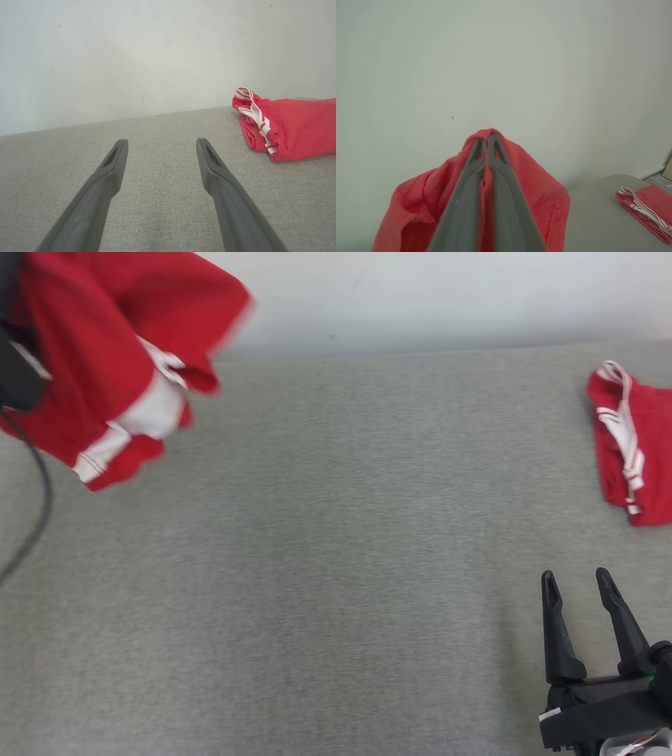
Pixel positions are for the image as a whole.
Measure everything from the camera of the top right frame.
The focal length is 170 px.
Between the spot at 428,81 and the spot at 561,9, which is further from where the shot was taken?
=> spot at 561,9
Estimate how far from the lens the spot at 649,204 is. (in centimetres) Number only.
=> 48.9
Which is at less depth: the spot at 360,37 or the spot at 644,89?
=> spot at 360,37
